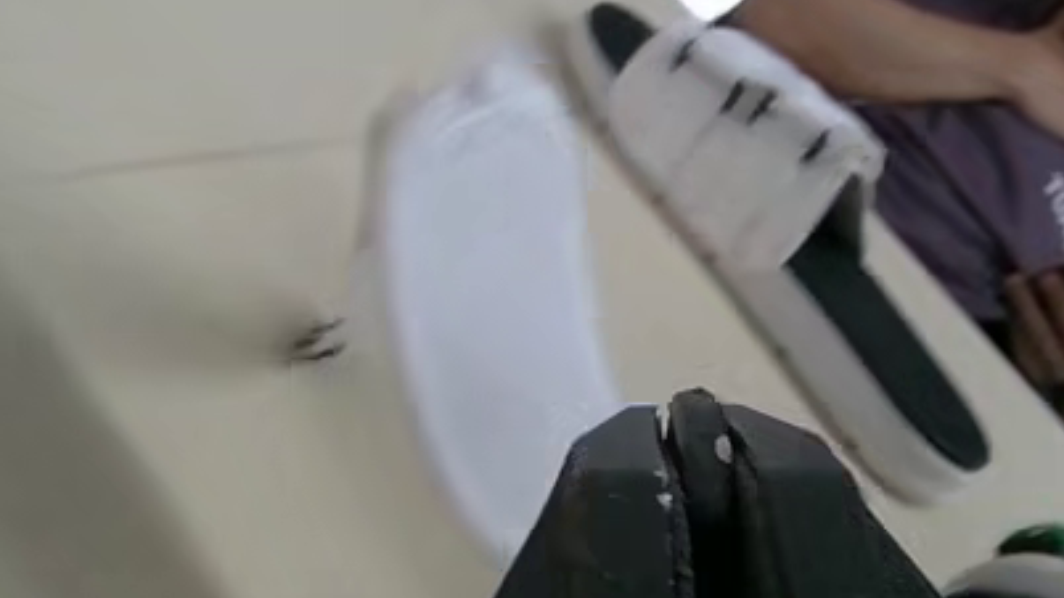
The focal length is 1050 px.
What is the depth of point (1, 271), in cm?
20.4
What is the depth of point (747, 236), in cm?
42.5
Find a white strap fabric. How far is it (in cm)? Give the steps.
Pixel: (742, 146)
Endpoints: (659, 35), (814, 226)
Size in the image = √((814 − 659)² + (226 − 35)²) = 246 px
True size ≈ 10.4 cm
Depth = focal length × true size ÷ size in the image = 1050 × 10.4 ÷ 246 = 44.4 cm
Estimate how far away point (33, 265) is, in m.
0.210
